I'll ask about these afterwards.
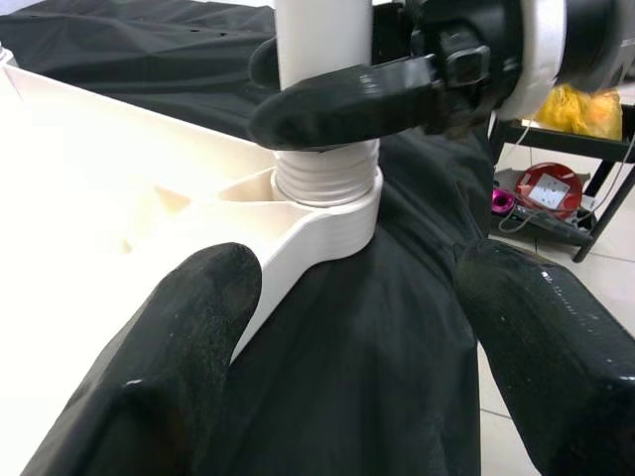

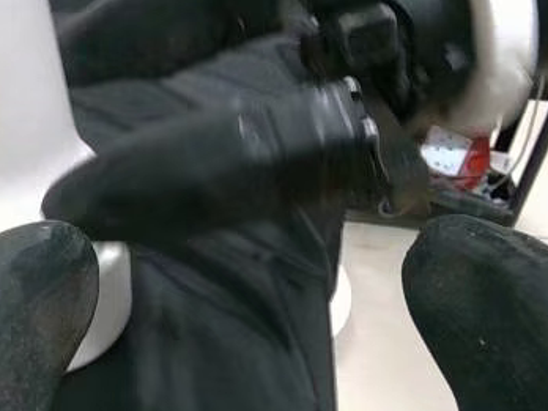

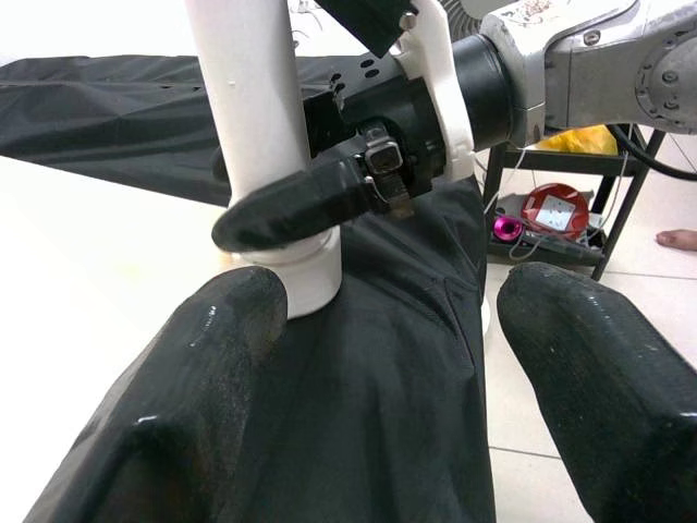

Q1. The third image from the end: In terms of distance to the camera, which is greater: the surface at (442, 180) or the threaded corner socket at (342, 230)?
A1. surface at (442, 180)

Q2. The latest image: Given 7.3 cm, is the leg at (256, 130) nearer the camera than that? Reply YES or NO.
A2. NO.

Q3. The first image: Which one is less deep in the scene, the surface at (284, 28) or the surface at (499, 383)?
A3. surface at (499, 383)

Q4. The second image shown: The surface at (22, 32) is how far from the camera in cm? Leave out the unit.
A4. 13.6

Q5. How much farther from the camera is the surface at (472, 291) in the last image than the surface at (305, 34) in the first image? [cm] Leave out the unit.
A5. 9.7

